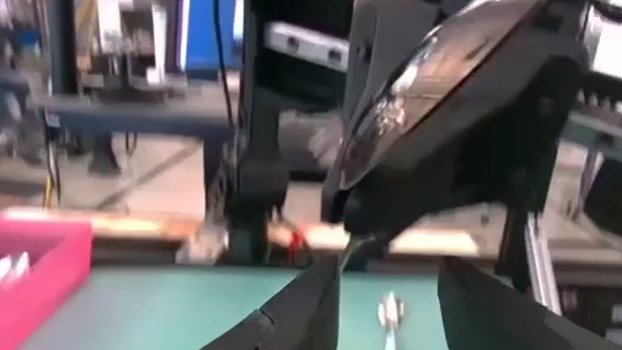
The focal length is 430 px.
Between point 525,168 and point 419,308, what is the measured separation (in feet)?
1.278

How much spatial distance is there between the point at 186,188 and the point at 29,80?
1.974m

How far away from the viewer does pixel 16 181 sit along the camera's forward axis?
10.990 ft

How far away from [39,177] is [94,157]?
1.378 feet

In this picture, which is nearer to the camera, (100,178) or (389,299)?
(389,299)

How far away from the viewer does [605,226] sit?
137mm

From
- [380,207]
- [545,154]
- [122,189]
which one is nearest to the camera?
[380,207]

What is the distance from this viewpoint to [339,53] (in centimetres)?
16.7

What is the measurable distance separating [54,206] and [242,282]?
785 mm

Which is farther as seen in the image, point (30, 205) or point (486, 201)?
point (30, 205)

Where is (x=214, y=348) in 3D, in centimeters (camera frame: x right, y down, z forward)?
(-1.4, 2.5, 6.2)

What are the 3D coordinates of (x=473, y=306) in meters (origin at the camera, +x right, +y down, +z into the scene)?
(0.032, 0.025, 0.078)

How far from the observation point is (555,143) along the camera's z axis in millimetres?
124

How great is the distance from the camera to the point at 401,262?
565 millimetres

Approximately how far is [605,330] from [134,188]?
3.380 metres

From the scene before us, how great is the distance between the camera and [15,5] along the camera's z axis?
170.45 inches

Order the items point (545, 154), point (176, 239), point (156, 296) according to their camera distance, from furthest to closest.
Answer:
point (176, 239)
point (156, 296)
point (545, 154)

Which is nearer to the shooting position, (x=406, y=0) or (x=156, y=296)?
(x=406, y=0)

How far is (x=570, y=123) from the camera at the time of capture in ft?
0.414

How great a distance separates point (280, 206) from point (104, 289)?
0.223 metres

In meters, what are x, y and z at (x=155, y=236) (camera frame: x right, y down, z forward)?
(-0.218, 0.088, 0.618)

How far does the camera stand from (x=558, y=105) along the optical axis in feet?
0.381

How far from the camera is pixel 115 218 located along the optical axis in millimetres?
674
